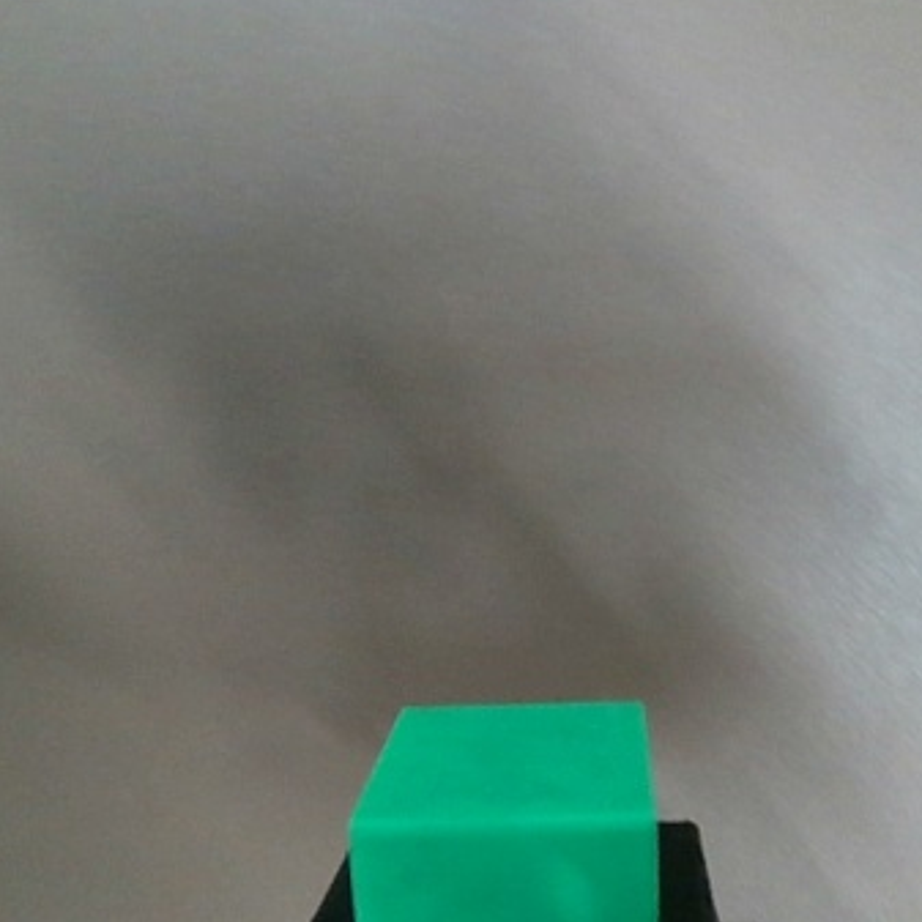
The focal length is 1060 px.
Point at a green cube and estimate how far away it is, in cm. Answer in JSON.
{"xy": [502, 833], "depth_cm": 11.7}
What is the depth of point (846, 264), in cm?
18.6
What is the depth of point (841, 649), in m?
0.194
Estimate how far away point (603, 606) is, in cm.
19.7
